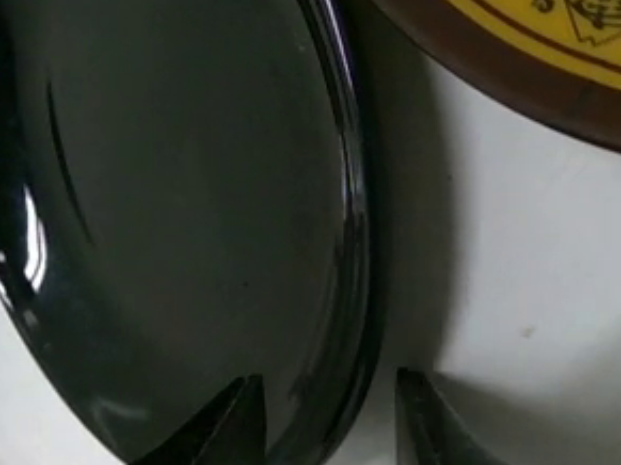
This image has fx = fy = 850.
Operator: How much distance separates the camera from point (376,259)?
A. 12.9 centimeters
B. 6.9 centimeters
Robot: A.
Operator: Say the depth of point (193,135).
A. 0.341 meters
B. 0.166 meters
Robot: B.
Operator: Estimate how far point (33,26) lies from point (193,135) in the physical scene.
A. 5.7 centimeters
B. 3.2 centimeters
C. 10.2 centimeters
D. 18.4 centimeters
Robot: A.
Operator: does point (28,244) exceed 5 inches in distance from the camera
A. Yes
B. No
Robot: A.
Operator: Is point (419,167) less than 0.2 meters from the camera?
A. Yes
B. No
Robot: A.
